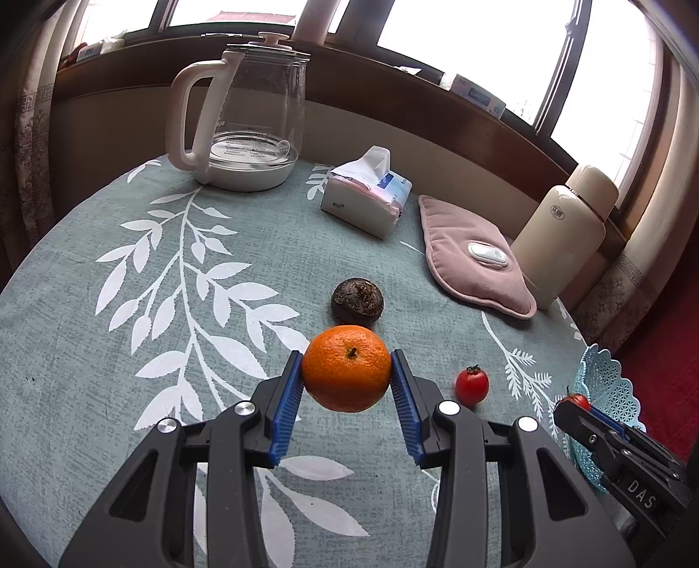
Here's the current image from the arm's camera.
- Find the tissue pack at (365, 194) in the camera frame (x right, y down, z forward) and report its coordinates in cm.
= (2.1, -10.9, 29.6)
